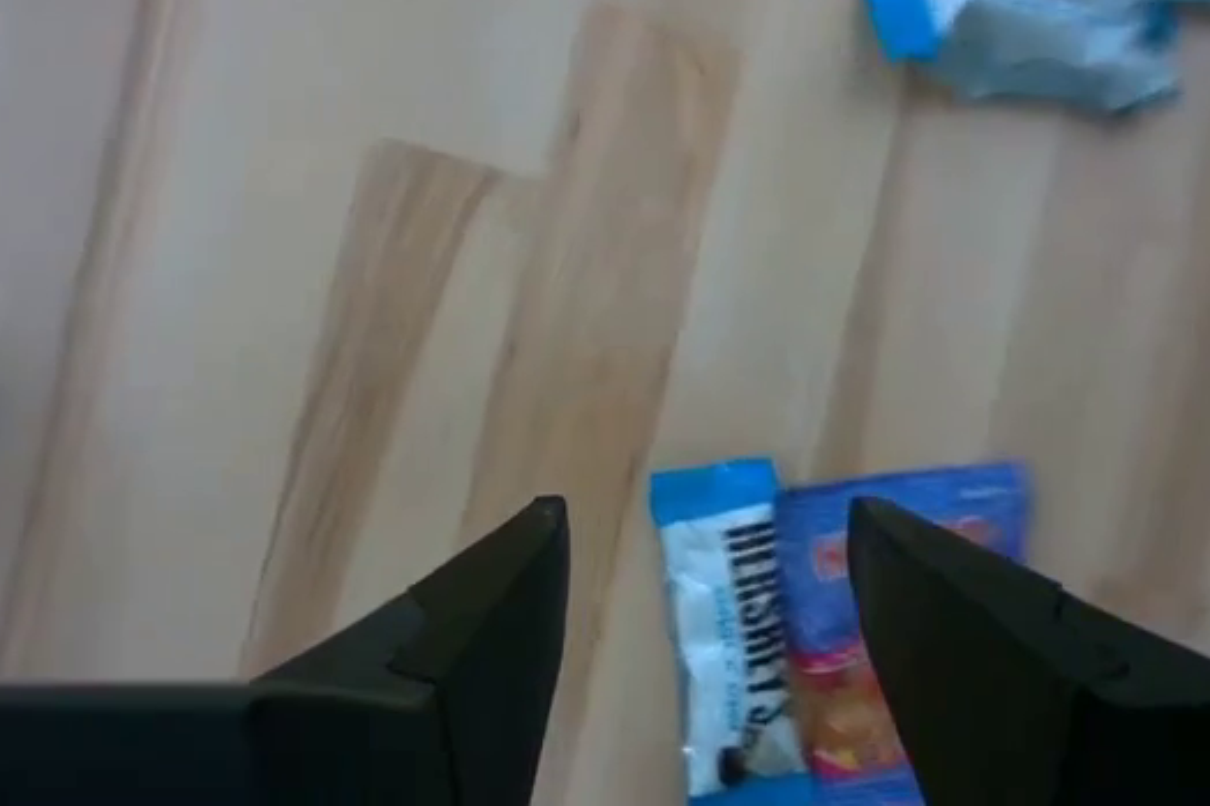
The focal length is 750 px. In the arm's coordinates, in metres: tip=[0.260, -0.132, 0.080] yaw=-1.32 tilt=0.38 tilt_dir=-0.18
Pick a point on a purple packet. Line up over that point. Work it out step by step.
Purple packet: at (823, 594)
Going straight down, the gripper lands at: (631, 470)
Gap right in the image ≈ 0.049 m
Gap up in the image ≈ -0.033 m
Image right, in the arm's axes = (cos(yaw), sin(yaw)) = (cos(-1.32), sin(-1.32)) = (0.248, -0.969)
Image up, in the arm's axes = (-sin(yaw), cos(yaw)) = (0.969, 0.248)
Move = gap right × image right + gap up × image up = 0.049 × (0.248, -0.969) + (-0.033) × (0.969, 0.248) = (-0.020, -0.056) m
New position = tip + move = (0.260, -0.132) + (-0.020, -0.056) = (0.240, -0.188) m
Length of the move = √((-0.020)² + (-0.056)²) = 0.059 m
Lined up already (within 0.02 m)? 0.059 ≥ 0.02, so no
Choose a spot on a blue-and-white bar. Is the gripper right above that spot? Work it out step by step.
Blue-and-white bar: at (723, 645)
Going straight down, the gripper lands at: (631, 470)
Gap right in the image ≈ 0.023 m
Gap up in the image ≈ -0.044 m
Image right, in the arm's axes = (cos(yaw), sin(yaw)) = (cos(-1.32), sin(-1.32)) = (0.248, -0.969)
Image up, in the arm's axes = (-sin(yaw), cos(yaw)) = (0.969, 0.248)
Move = gap right × image right + gap up × image up = 0.023 × (0.248, -0.969) + (-0.044) × (0.969, 0.248) = (-0.037, -0.033) m
New position = tip + move = (0.260, -0.132) + (-0.037, -0.033) = (0.223, -0.165) m
Length of the move = √((-0.037)² + (-0.033)²) = 0.050 m
Lined up (within 0.02 m)? 0.050 ≥ 0.02, so no
